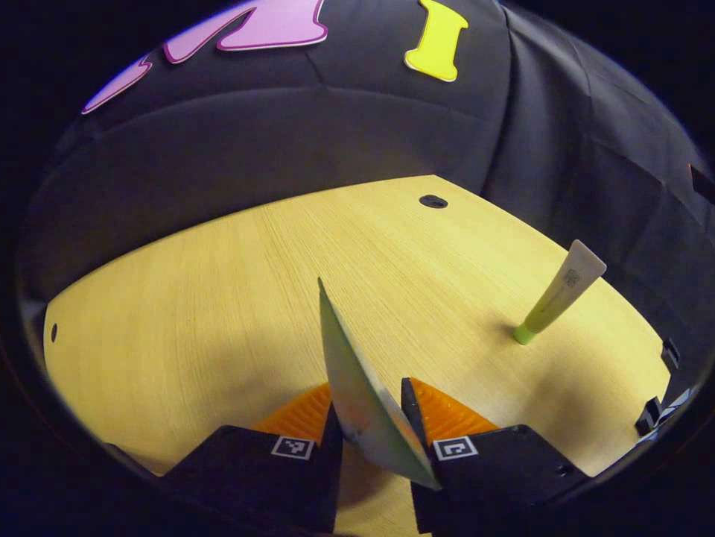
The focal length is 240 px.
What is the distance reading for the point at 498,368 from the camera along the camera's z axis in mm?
171

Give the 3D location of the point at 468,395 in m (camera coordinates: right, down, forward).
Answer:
(0.090, 0.119, 0.154)

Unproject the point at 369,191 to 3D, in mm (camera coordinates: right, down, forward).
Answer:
(21, -170, 440)

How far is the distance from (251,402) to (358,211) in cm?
33.0

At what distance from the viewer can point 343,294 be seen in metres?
0.240

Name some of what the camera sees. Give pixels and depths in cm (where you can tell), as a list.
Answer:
- table [197, 312]: 20.6 cm
- flat squeeze tube [361, 388]
- black cloth wall [287, 142]: 31.2 cm

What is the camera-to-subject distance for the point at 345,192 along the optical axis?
16.82 inches

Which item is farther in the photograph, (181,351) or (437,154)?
(437,154)

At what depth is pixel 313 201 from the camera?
0.396 m

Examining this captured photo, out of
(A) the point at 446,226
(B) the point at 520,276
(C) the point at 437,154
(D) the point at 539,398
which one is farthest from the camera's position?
(C) the point at 437,154

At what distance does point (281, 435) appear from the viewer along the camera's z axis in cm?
7.2

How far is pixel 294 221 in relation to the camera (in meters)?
0.342

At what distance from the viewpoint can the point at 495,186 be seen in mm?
664

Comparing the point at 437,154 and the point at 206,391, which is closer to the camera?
the point at 206,391

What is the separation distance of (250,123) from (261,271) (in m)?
0.239

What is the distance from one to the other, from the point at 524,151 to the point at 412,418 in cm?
81.1

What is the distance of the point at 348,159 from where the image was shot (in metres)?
0.399

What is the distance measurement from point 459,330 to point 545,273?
0.205 meters
